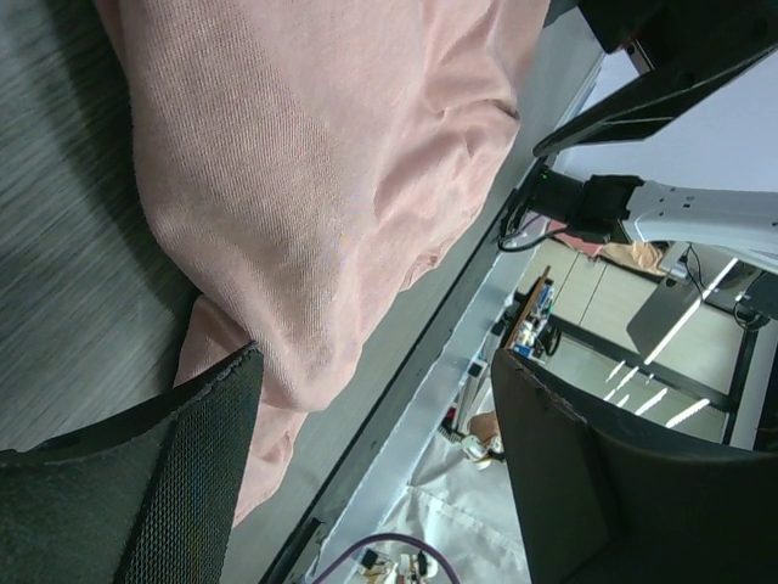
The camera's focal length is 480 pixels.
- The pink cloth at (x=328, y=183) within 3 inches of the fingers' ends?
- Yes
